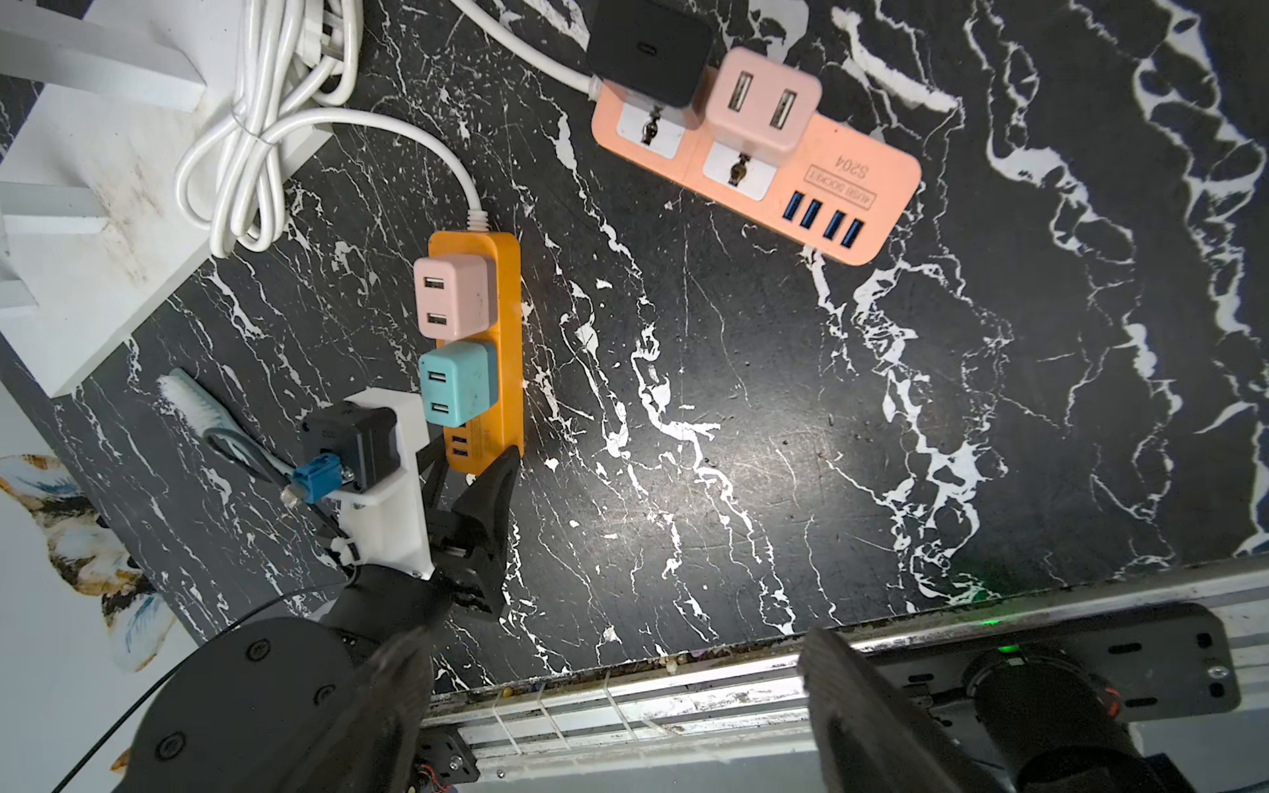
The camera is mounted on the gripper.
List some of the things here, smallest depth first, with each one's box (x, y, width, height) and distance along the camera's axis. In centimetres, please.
1. pink charger: [705, 48, 117, 119], 17.4 cm
2. black charger: [587, 0, 127, 128], 17.4 cm
3. orange power strip: [592, 83, 329, 183], 21.3 cm
4. pink charger: [414, 254, 84, 87], 23.3 cm
5. white cable: [451, 0, 151, 101], 24.4 cm
6. white cable: [175, 0, 313, 257], 27.6 cm
7. white brush: [157, 367, 135, 109], 41.1 cm

